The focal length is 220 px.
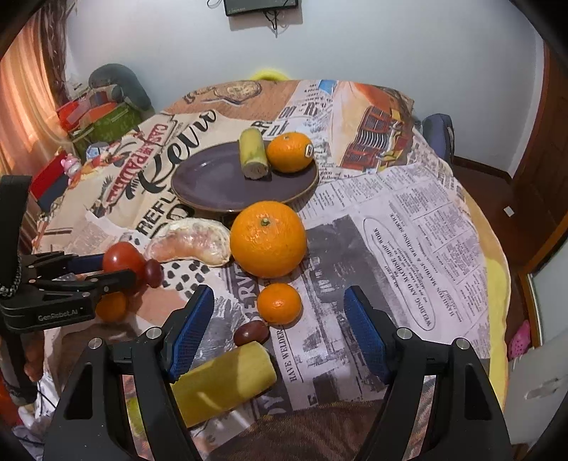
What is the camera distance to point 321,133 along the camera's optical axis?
0.352m

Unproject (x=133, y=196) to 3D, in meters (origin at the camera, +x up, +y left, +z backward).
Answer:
(0.061, 0.231, -0.293)

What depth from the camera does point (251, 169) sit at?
266 mm

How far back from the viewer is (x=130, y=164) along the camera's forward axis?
338 mm

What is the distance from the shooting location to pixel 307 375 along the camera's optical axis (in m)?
0.138

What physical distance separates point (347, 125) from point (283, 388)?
402mm

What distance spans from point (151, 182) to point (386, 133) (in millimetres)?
418

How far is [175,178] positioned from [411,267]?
0.296 meters

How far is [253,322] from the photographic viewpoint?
0.521 feet

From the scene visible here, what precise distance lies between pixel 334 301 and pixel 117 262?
20.4 cm

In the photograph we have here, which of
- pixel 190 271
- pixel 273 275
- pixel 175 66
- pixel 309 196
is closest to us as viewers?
pixel 273 275

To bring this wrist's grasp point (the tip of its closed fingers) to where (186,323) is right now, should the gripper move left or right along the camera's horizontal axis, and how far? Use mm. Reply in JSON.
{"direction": "left", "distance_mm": 39}

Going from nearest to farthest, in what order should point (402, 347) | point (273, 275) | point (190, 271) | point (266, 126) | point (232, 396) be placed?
1. point (402, 347)
2. point (232, 396)
3. point (273, 275)
4. point (190, 271)
5. point (266, 126)

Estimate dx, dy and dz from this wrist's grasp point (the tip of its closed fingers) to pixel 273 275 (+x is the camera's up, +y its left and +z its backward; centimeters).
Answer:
(0.4, 0.4, -4.7)

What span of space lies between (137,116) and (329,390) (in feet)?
6.019

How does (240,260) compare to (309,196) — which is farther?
(309,196)

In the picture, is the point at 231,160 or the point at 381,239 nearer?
the point at 381,239

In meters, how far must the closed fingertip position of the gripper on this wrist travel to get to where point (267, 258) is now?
0.043

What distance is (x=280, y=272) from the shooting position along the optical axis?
17.5cm

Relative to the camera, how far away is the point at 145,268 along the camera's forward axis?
0.188 m

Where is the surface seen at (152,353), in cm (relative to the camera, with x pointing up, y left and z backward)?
(-4.2, 4.4, -6.0)

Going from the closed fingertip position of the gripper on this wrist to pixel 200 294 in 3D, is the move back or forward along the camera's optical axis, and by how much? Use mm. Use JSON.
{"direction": "back", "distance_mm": 29}

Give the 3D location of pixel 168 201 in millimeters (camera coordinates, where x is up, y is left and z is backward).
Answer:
(46, 149, -271)

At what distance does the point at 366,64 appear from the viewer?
2.931ft

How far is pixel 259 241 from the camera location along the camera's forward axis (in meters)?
0.167

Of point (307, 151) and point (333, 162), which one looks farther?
point (333, 162)

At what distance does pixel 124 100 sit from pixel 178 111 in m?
1.199
